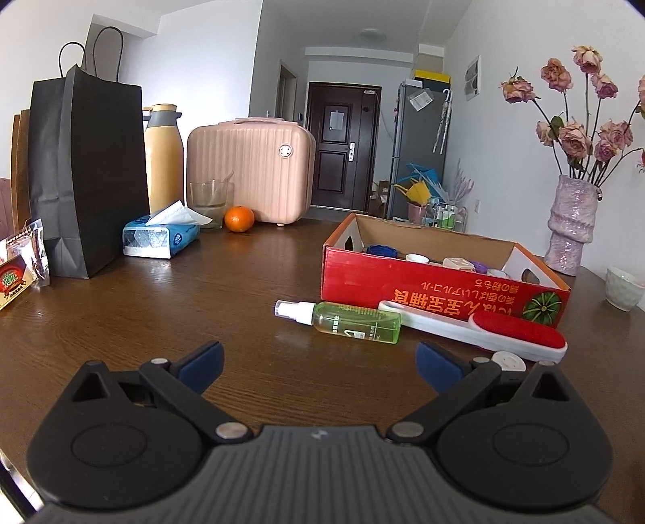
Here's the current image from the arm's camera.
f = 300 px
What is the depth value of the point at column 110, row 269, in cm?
39.8 cm.
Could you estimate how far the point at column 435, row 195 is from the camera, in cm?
250.4 cm.
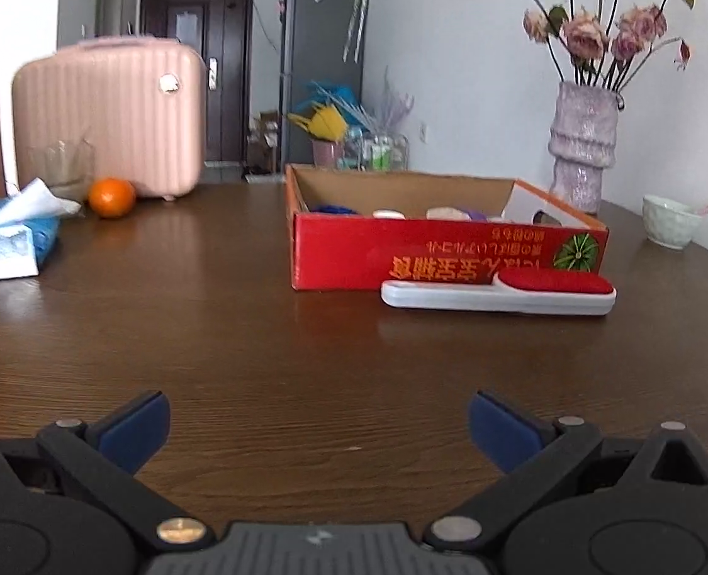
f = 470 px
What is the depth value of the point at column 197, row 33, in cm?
409.4 cm.
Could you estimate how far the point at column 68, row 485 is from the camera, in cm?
7.0 cm.
